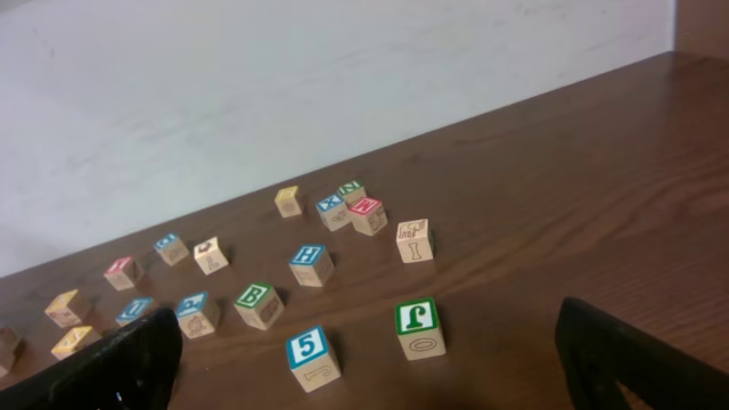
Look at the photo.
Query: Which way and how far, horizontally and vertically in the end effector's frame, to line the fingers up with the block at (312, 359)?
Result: Left 3.6 cm and down 14.1 cm
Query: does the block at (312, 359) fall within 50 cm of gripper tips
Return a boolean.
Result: True
